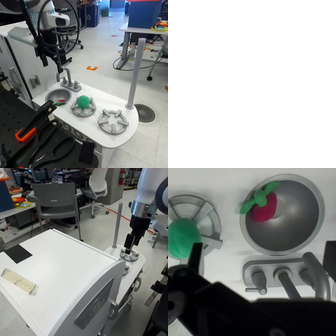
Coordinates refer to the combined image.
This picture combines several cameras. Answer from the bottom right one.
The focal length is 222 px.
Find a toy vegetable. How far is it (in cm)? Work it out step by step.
Position in the image: (266, 209)
Edges: (253, 220), (272, 181)
Size in pixels = sqrt((272 - 253)^2 + (220 - 181)^2) = 43 px
Real size: about 7.9 cm
Depth = focal length * real size / size in pixels = 222 * 7.9 / 43 = 40.8 cm
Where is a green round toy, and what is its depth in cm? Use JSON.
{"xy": [183, 237], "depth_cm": 34.4}
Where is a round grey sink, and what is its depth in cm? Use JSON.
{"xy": [294, 236], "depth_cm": 43.6}
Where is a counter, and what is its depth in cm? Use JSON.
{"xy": [213, 179], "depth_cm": 39.1}
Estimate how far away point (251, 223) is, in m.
0.42
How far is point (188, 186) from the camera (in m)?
0.39
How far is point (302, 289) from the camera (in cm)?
47.0
